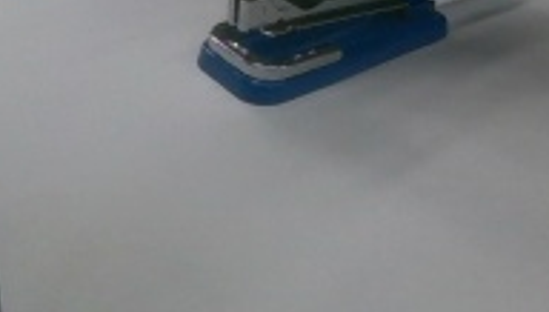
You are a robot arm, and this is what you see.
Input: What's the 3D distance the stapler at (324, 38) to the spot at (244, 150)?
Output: 8.0 centimeters.
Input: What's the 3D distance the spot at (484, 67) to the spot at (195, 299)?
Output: 20.5 centimeters.
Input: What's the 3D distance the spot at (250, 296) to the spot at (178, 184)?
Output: 5.9 centimeters.
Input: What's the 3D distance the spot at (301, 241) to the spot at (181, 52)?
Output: 14.1 centimeters.
